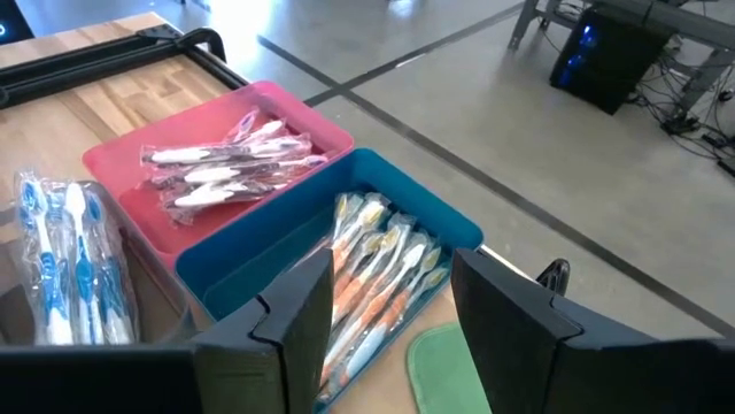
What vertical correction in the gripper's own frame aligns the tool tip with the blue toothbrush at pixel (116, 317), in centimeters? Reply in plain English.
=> The up/down offset of the blue toothbrush at pixel (116, 317) from the tool axis, in the gripper's own frame, is 14.3 cm down.
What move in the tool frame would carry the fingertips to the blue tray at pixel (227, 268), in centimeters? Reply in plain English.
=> Using the gripper's own axes, the move from the fingertips to the blue tray at pixel (227, 268) is 15.6 cm left, 14.4 cm down and 24.7 cm forward.
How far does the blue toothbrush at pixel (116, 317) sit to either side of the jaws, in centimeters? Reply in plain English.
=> The TCP must translate sideways to align with the blue toothbrush at pixel (116, 317), by 22.0 cm left.
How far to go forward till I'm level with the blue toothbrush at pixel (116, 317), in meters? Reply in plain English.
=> The blue toothbrush at pixel (116, 317) lies ahead of the gripper tips, along the gripper axis, by 0.162 m.
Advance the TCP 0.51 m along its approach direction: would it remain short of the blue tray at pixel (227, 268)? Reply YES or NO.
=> NO.
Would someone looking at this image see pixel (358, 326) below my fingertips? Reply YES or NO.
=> YES.
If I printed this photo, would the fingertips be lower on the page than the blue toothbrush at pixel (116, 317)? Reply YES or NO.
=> NO.
